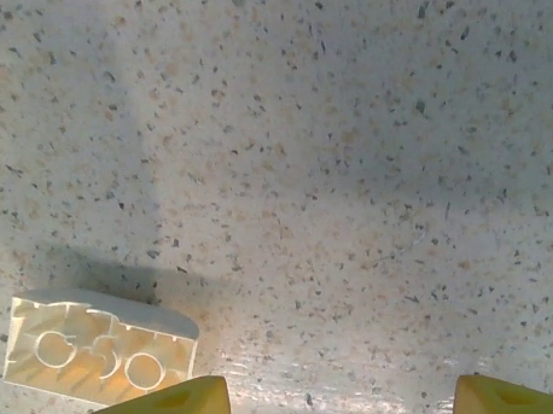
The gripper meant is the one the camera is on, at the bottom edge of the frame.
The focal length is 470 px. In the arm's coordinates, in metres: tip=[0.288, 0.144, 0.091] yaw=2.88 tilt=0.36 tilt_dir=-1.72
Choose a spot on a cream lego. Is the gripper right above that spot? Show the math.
Cream lego: at (104, 345)
Spot straight below the gripper: (349, 297)
Error right in the image: about -0.083 m
Error up in the image: about -0.012 m
Image right, in the arm's axes = (cos(yaw), sin(yaw)) = (cos(2.88), sin(2.88)) = (-0.966, 0.259)
Image up, in the arm's axes = (-sin(yaw), cos(yaw)) = (-0.259, -0.966)
Move = error right * image right + error up * image up = -0.083 * (-0.966, 0.259) + (-0.012) * (-0.259, -0.966) = (0.083, -0.010) m
New position = tip + move = (0.288, 0.144) + (0.083, -0.010) = (0.371, 0.134) m
Distance to move = sqrt(0.083^2 + (-0.010)^2) = 0.084 m
Lined up (within 0.02 m)? 0.084 >= 0.02, so no
